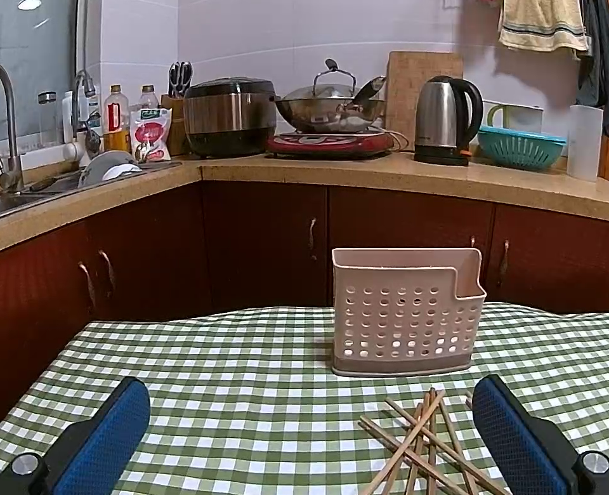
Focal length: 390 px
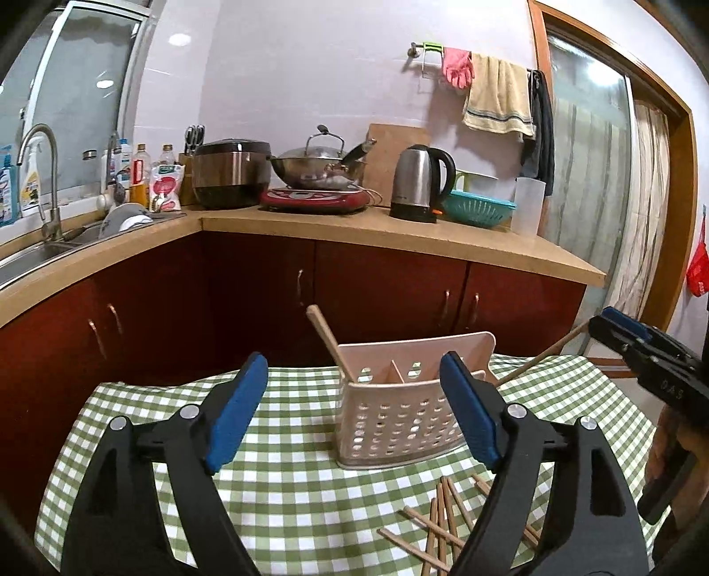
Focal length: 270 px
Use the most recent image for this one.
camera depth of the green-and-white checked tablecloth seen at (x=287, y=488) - 0.232 metres
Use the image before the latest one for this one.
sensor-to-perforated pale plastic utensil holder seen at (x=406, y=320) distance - 0.432 metres
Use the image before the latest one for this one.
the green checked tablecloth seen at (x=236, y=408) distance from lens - 0.408 metres
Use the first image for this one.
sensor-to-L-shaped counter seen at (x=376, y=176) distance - 0.807 metres
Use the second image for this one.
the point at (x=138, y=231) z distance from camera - 0.498 metres
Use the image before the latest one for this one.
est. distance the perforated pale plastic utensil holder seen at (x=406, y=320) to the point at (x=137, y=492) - 0.339 metres
